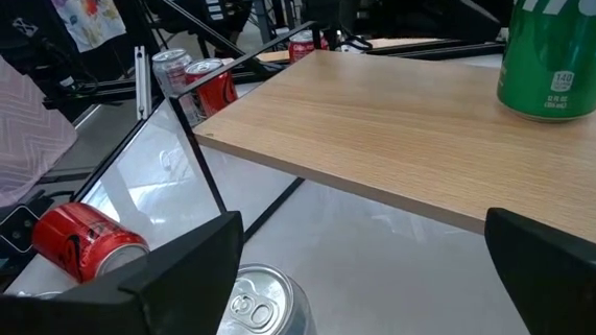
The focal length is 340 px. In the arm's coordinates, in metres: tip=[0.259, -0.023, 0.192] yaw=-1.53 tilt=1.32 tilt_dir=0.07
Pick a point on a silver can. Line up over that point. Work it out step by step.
Silver can: pixel (267, 333)
Where the gripper would land: (373, 322)
Error right in the picture ≈ -0.053 m
Error up in the picture ≈ 0.012 m, after correcting for the viewing angle (in raw pixels, the point is below the landing spot)
Picture right, in the arm's axes = (cos(yaw), sin(yaw)) = (cos(-1.53), sin(-1.53)) = (0.041, -0.999)
Picture up, in the arm's axes = (-sin(yaw), cos(yaw)) = (0.999, 0.041)
Move = error right × picture right + error up × picture up = -0.053 × (0.041, -0.999) + 0.012 × (0.999, 0.041) = (0.010, 0.053) m
New position = tip + move = (0.259, -0.023) + (0.010, 0.053) = (0.269, 0.030) m
Length of the move = √(0.010² + 0.053²) = 0.054 m
Lined up already (within 0.02 m)? 0.054 ≥ 0.02, so no
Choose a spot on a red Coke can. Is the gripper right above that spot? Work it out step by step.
Red Coke can: pixel (81, 240)
Where the gripper would land: (373, 322)
Error right in the picture ≈ -0.261 m
Error up in the picture ≈ 0.143 m
Picture right, in the arm's axes = (cos(yaw), sin(yaw)) = (cos(-1.53), sin(-1.53)) = (0.041, -0.999)
Picture up, in the arm's axes = (-sin(yaw), cos(yaw)) = (0.999, 0.041)
Move = error right × picture right + error up × picture up = -0.261 × (0.041, -0.999) + 0.143 × (0.999, 0.041) = (0.132, 0.267) m
New position = tip + move = (0.259, -0.023) + (0.132, 0.267) = (0.391, 0.244) m
Length of the move = √(0.132² + 0.267²) = 0.298 m
Lined up (within 0.02 m)? 0.298 ≥ 0.02, so no
